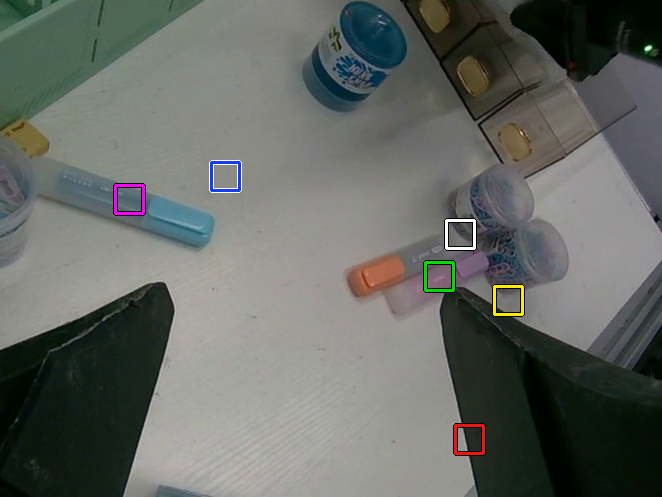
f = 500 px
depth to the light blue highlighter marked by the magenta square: 12.3 in
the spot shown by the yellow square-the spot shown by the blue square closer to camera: the spot shown by the blue square
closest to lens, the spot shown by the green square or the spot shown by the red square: the spot shown by the red square
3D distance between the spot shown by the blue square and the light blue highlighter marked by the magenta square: 3.1 in
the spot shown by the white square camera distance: 18.8 in
